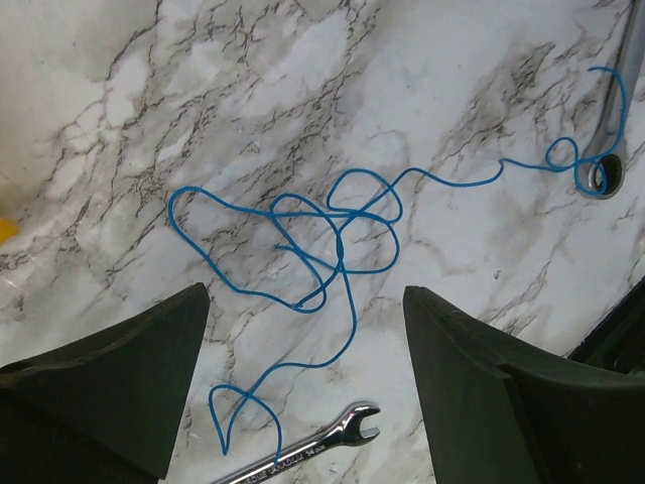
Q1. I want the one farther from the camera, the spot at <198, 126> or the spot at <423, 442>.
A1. The spot at <423, 442>

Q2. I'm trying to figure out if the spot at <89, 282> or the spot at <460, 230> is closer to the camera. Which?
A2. The spot at <89, 282>

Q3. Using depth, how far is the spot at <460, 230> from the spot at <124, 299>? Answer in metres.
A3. About 0.201 metres

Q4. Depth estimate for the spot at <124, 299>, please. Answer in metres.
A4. About 0.197 metres

